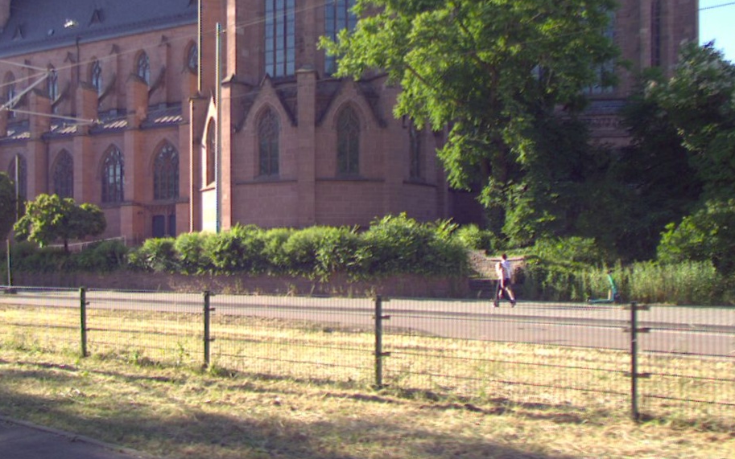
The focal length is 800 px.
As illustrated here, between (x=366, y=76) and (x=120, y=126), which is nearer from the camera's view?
(x=366, y=76)

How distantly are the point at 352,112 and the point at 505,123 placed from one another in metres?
12.2

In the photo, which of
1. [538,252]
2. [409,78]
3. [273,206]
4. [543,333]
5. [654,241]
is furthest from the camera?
[273,206]

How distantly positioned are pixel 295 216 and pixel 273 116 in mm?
9826

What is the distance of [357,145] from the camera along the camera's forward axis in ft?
148

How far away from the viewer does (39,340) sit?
943 centimetres

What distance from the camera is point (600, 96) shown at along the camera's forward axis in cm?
5395

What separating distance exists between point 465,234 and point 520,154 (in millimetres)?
10352

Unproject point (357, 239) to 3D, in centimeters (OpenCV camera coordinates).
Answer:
(-53, 43, 3417)

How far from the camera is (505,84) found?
34349 millimetres

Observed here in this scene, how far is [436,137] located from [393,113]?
470 cm

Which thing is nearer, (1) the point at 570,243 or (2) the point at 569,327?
(2) the point at 569,327

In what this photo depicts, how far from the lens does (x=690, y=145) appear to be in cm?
3828

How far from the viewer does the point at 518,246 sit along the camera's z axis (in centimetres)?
3563

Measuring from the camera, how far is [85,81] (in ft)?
202

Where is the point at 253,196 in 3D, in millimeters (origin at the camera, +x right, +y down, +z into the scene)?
(-6420, -1831, 44956)

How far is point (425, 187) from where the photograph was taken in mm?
48129

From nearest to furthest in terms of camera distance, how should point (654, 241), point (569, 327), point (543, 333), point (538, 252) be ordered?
1. point (543, 333)
2. point (569, 327)
3. point (538, 252)
4. point (654, 241)

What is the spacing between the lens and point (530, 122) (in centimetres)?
3625

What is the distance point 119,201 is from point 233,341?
51.6 meters

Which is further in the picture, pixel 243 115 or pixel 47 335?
pixel 243 115

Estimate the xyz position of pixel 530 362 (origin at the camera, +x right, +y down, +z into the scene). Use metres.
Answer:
(1.67, 1.38, 9.06)

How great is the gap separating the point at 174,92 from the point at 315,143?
24229mm
